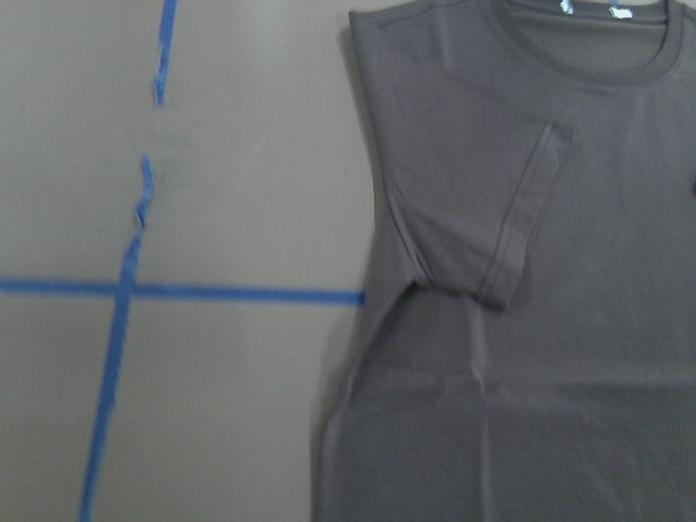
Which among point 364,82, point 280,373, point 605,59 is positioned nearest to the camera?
point 280,373

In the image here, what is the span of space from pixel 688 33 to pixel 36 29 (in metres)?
0.566

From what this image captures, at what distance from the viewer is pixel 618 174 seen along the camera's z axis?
40.6 centimetres

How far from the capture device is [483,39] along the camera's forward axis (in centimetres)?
43.7

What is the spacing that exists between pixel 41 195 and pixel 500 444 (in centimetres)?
34.5

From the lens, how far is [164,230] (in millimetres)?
343

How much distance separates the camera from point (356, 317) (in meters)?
0.341

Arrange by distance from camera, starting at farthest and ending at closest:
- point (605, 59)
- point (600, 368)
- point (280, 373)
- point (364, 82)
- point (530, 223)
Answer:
1. point (605, 59)
2. point (364, 82)
3. point (530, 223)
4. point (600, 368)
5. point (280, 373)

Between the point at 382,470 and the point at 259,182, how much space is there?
21.1cm

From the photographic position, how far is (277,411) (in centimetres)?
31.5

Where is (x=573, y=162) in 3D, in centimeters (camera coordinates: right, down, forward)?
(18.0, -8.1, 40.5)

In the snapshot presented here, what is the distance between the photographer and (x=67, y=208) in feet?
1.112

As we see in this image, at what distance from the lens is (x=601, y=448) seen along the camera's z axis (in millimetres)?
333

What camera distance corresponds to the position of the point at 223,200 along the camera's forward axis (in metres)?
0.356

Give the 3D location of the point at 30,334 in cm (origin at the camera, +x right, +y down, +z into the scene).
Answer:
(-19.5, 4.3, 31.0)

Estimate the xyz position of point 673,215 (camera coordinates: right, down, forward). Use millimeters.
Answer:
(258, -38, 400)

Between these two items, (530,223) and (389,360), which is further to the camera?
(530,223)

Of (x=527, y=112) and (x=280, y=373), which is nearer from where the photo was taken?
(x=280, y=373)

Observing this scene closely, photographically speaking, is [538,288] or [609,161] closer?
[538,288]

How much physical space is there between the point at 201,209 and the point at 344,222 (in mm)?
100

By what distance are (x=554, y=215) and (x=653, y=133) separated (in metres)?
0.131

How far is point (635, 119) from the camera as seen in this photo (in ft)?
1.406

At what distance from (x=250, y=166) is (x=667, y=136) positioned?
13.69 inches
